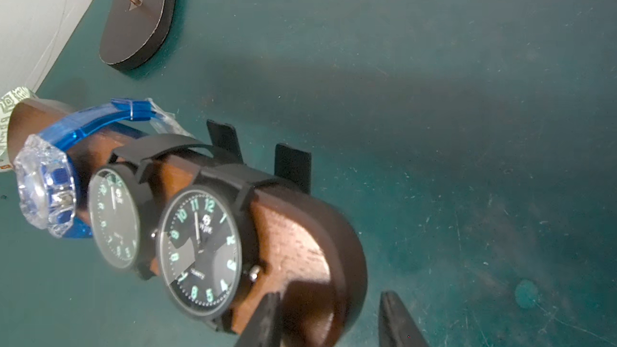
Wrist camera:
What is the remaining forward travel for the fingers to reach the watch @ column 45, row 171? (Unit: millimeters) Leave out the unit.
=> 56
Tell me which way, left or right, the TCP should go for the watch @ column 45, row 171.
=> left
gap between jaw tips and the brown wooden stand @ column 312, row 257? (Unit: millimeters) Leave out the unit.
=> 16
